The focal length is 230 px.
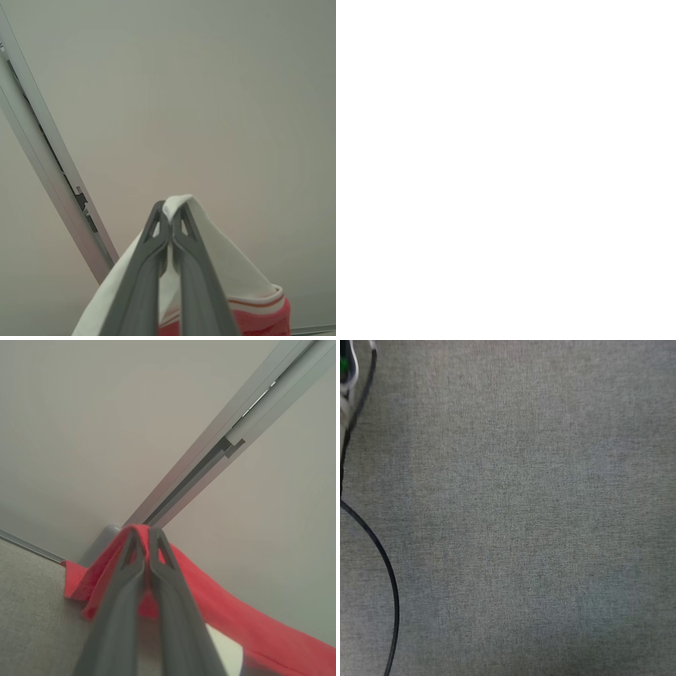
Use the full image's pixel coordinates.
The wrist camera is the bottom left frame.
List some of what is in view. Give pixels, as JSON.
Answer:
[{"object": "garment", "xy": [216, 606]}]

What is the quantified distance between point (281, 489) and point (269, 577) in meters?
0.238

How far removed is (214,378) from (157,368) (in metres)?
0.073

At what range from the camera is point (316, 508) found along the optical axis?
427mm

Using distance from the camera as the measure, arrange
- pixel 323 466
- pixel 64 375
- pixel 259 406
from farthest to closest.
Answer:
pixel 323 466
pixel 259 406
pixel 64 375

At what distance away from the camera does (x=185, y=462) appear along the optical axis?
0.373m

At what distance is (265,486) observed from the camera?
0.401 metres

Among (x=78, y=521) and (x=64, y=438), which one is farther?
(x=78, y=521)

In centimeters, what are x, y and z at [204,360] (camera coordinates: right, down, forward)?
(4.4, -18.1, 28.8)

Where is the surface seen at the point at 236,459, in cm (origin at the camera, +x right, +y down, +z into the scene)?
(10.6, -7.6, 37.2)

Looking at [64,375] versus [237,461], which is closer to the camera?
[64,375]

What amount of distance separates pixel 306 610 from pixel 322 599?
56 mm

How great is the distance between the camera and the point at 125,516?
1.402 ft

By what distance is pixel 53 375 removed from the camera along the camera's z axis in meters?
0.285

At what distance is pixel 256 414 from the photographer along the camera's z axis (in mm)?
335

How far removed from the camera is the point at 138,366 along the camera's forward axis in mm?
287

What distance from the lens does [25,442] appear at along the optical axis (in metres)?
0.333

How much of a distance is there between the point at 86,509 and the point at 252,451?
29.8cm
